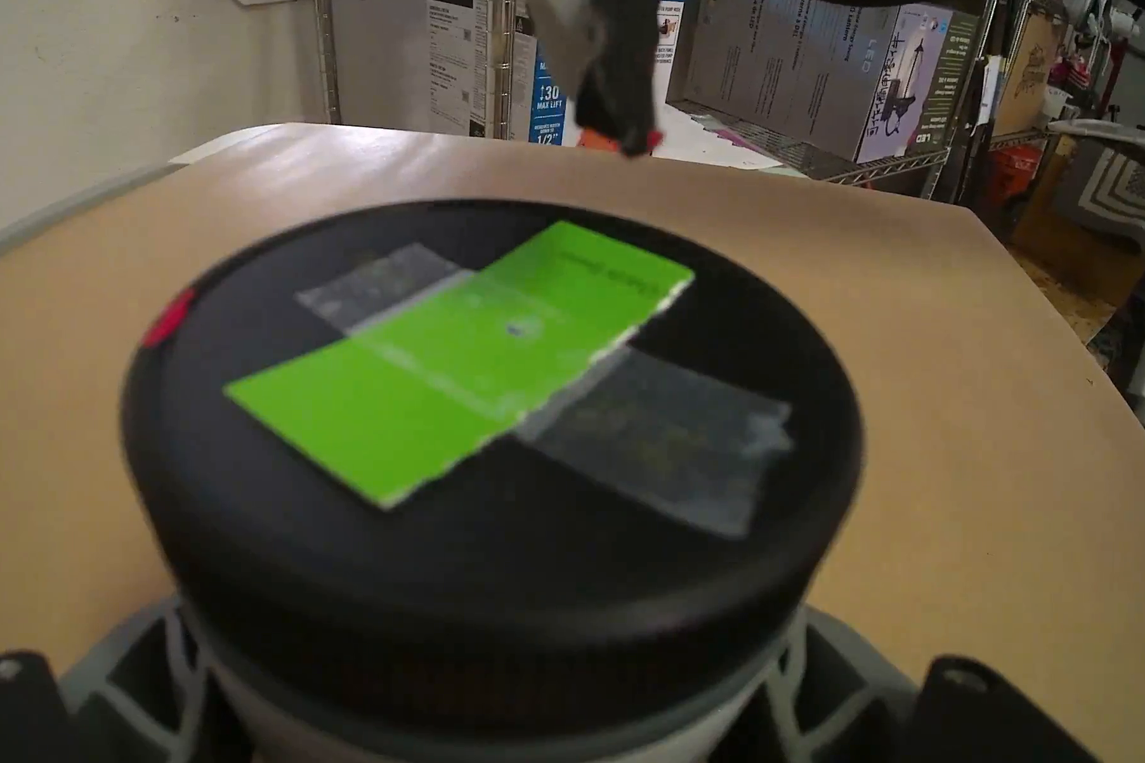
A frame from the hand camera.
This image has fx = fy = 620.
Is the breadth of the black lid smaller than 5 centimeters? Format: JSON

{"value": false}

Tell me the distance from the viewpoint to the green strip @ (418, 390). Report lengths in cm. Format: JSON

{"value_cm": 6.3}

How much is the distance from the paint jar @ (480, 678) to the black lid @ (520, 599) in cm? Format: JSON

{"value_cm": 0.7}

distance from camera to the paint jar in cm? Format: JSON

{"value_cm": 4.6}

